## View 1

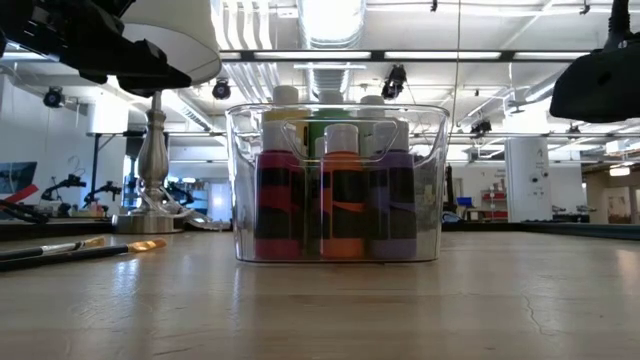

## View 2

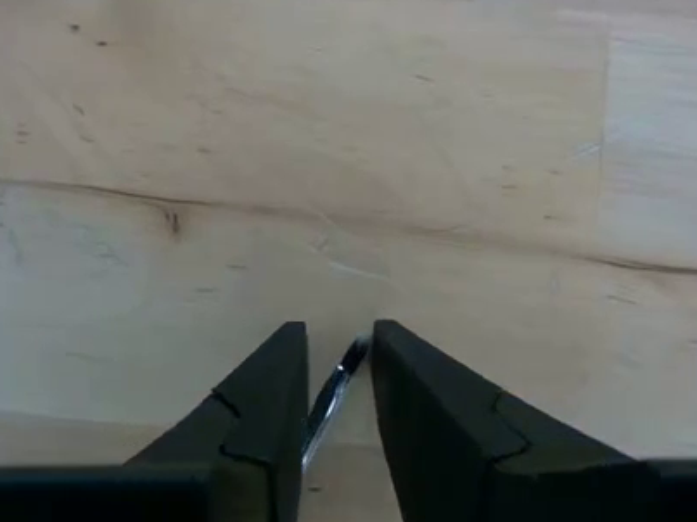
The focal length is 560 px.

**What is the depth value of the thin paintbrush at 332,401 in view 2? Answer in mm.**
It's 98 millimeters away.

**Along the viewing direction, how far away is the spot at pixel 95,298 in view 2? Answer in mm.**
94 millimeters, roughly.

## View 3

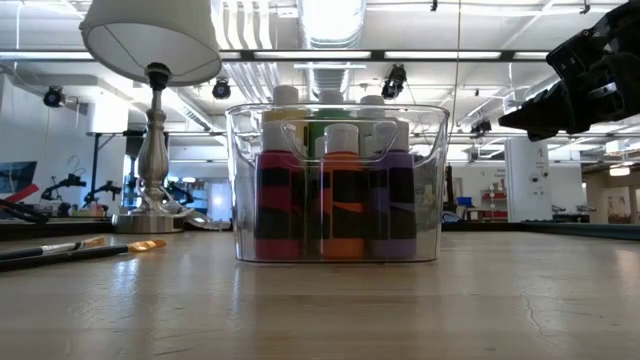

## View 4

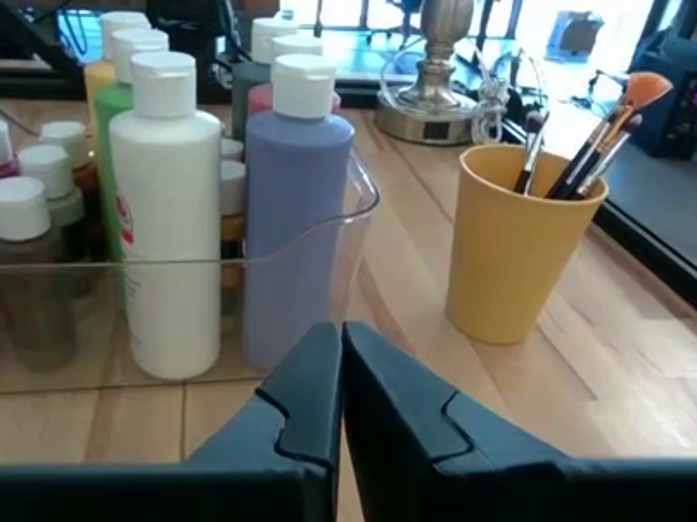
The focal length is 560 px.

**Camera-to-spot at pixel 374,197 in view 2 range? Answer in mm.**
100 millimeters or so.

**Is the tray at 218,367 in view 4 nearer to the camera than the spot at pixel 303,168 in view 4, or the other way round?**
I'd say the spot at pixel 303,168 in view 4.

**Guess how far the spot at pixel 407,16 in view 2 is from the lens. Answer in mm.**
100 millimeters from the camera.

